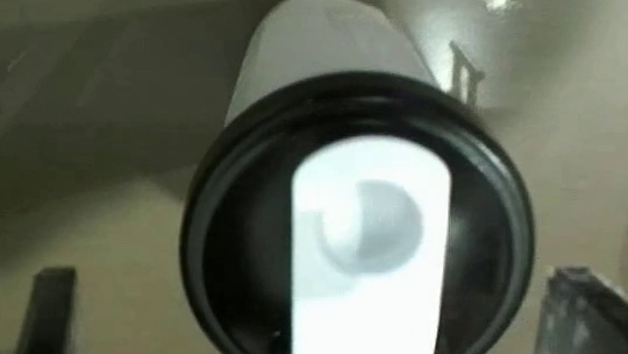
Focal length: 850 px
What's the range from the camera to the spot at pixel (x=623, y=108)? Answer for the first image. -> Approx. 43.1 centimetres.
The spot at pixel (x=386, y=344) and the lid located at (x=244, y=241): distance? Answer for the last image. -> Approx. 4.4 centimetres.
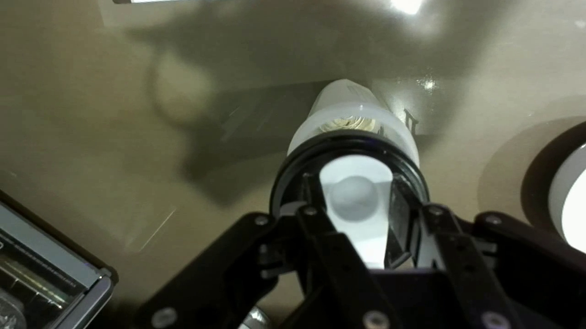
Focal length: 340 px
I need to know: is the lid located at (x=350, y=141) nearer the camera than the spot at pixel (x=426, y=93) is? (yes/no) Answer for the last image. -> Yes.
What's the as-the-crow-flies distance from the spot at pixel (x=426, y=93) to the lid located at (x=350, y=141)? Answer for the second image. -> Approx. 24.3 centimetres.
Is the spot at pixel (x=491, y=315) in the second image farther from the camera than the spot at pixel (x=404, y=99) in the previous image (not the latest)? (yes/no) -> No.
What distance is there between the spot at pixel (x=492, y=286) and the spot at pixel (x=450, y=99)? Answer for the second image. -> Approx. 33.9 centimetres.
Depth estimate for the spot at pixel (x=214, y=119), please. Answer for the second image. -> Approx. 41.7 centimetres.
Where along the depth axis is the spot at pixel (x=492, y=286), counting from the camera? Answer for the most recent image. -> Approx. 8.1 centimetres.
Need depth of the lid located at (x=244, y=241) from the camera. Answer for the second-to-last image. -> Approx. 22.2 centimetres.
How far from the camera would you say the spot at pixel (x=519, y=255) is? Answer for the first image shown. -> Approx. 22.8 centimetres.
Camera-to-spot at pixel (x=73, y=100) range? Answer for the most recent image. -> Approx. 42.9 centimetres.
